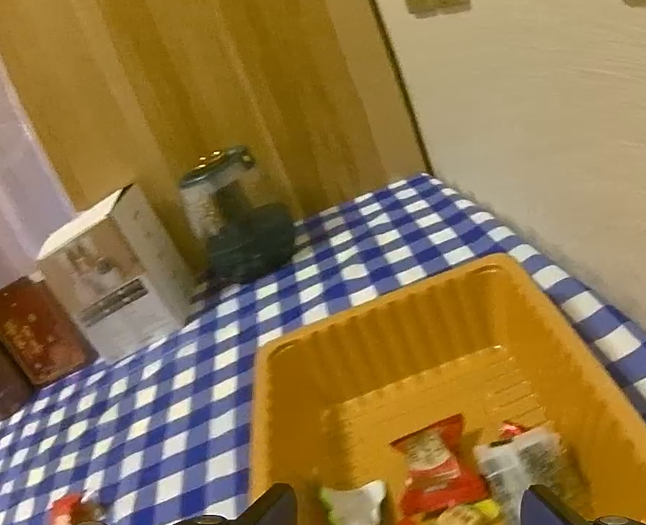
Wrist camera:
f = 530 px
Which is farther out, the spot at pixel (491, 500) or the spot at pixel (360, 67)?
the spot at pixel (360, 67)
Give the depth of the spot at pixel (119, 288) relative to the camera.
67.2 centimeters
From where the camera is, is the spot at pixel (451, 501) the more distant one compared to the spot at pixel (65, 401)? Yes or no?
no
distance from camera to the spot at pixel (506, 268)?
39.3 centimeters
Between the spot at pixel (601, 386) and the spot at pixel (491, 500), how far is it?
9.6 centimeters
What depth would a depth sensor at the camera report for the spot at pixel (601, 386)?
25.7 centimeters
